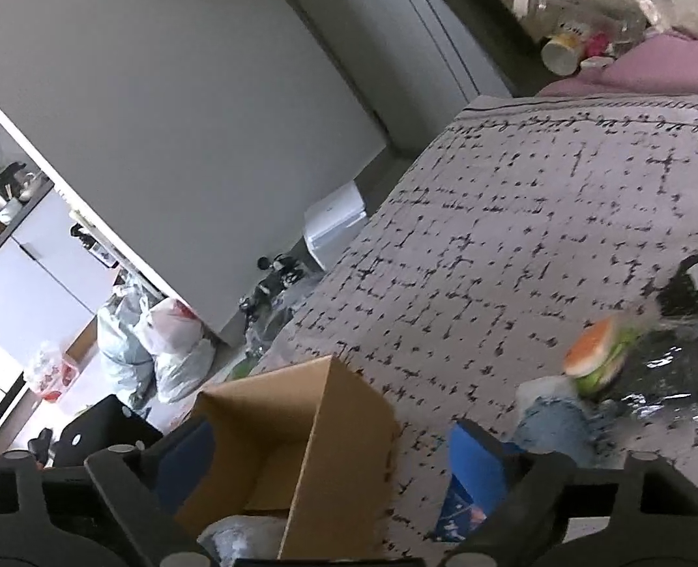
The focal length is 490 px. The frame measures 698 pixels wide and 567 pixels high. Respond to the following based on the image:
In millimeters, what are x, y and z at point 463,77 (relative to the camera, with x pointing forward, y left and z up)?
(1252, -320, 577)

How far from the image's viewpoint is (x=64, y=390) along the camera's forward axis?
6.741ft

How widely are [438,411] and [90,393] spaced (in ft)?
6.370

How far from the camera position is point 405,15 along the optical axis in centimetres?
119.6

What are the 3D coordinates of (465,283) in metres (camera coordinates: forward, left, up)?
(0.443, -0.108, 0.001)

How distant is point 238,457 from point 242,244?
112.2cm

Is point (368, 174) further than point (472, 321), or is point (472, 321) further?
point (368, 174)

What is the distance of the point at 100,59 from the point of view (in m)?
1.109

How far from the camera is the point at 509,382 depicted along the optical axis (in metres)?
0.345

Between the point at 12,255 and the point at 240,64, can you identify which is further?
the point at 12,255

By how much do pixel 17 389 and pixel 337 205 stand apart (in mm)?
2406

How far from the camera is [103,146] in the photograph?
3.845ft

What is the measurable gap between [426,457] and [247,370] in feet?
3.539

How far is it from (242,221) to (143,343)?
0.484 metres

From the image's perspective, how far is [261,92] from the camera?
1.415 m

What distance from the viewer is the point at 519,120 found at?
55.1 centimetres

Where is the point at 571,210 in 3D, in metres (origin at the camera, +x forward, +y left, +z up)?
(0.415, -0.205, 0.069)

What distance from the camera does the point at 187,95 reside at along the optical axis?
1282 millimetres

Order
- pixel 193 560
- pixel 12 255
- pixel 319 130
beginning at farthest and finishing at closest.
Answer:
1. pixel 12 255
2. pixel 319 130
3. pixel 193 560

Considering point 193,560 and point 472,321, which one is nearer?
point 193,560

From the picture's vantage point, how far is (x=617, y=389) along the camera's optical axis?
26.0cm

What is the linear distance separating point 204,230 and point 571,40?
1.105 meters

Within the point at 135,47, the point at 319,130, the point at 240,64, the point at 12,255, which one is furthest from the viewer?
the point at 12,255
